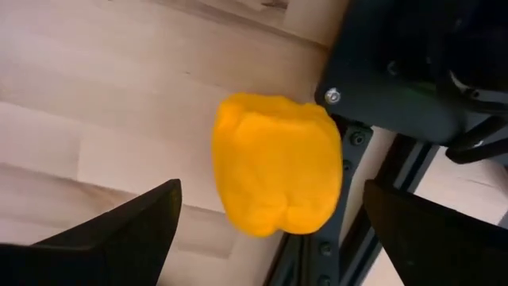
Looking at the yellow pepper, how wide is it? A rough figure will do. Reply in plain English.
Just about 3 inches.
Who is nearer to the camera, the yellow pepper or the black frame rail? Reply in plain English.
I'd say the yellow pepper.
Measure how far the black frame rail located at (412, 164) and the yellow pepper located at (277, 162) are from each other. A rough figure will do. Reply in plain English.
5 inches
